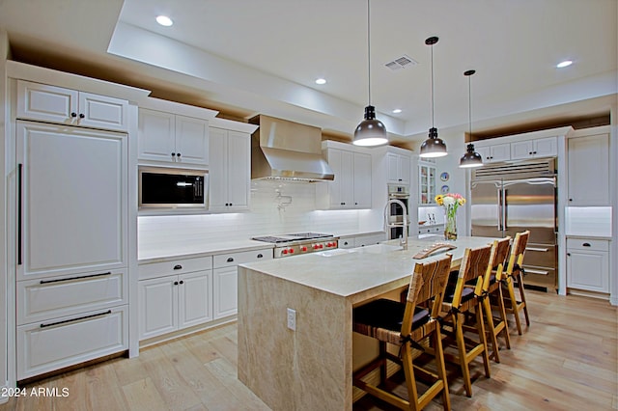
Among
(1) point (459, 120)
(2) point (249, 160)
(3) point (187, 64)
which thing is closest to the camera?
(3) point (187, 64)

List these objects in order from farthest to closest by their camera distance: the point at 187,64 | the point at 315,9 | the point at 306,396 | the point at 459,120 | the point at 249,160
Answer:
the point at 459,120, the point at 249,160, the point at 187,64, the point at 315,9, the point at 306,396

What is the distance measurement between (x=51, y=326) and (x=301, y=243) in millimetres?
2660

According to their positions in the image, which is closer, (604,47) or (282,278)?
(282,278)

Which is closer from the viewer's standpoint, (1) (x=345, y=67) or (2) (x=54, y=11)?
(2) (x=54, y=11)

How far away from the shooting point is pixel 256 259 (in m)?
3.80

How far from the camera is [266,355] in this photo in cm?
215

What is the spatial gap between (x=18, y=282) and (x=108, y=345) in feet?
2.81

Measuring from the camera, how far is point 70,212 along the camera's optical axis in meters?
2.54

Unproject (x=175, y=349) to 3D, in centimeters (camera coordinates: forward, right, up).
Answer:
(299, -127, -137)

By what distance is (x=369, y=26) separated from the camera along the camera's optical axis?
2736mm

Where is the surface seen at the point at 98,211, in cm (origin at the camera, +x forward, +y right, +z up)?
(266, -178, -5)

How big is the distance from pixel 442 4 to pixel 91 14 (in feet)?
8.27

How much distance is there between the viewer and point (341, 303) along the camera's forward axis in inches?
64.9

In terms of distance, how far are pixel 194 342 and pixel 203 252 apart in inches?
35.1

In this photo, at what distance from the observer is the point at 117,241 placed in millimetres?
2750

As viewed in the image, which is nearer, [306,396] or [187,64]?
[306,396]

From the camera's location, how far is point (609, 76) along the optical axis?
379 cm

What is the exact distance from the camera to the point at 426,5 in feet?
8.09

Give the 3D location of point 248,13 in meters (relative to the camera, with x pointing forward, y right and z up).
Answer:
(2.54, -0.48, 1.55)

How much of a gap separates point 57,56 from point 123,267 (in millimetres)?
1828

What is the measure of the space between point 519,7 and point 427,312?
2.49 m

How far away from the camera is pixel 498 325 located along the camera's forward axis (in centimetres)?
289
